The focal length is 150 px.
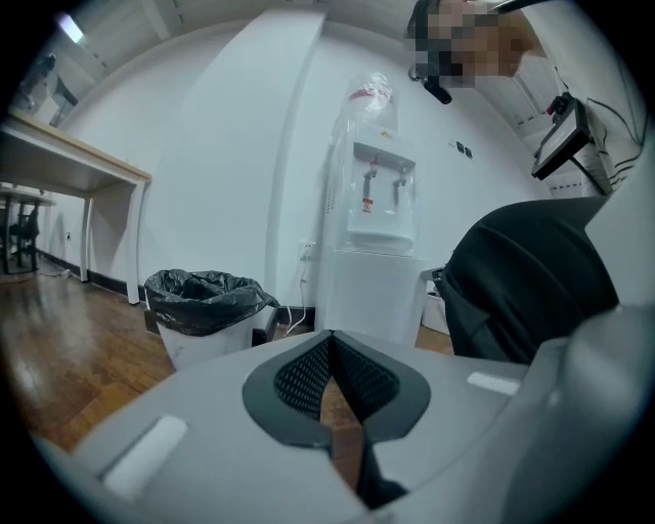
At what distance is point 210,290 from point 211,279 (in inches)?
1.51

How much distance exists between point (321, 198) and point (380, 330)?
0.612 m

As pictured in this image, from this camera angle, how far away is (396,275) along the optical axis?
458mm

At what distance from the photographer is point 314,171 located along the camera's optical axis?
2.272 feet

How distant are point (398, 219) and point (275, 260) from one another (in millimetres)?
510

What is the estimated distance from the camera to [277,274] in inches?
27.44

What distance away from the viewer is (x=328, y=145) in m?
0.693

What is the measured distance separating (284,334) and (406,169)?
81.7 cm

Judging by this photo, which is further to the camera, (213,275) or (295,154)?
(295,154)

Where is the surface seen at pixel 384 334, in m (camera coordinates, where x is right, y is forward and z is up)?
(0.185, 0.469, -0.248)

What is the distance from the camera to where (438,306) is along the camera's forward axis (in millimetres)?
699

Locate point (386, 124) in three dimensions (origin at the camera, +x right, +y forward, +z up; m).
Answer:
(0.240, 0.498, 0.566)

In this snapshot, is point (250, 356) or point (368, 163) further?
point (368, 163)

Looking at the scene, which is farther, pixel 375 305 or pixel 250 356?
pixel 375 305

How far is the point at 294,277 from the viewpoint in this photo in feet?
2.322

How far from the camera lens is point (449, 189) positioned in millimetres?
845

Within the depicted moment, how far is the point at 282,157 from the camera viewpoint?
1.816ft

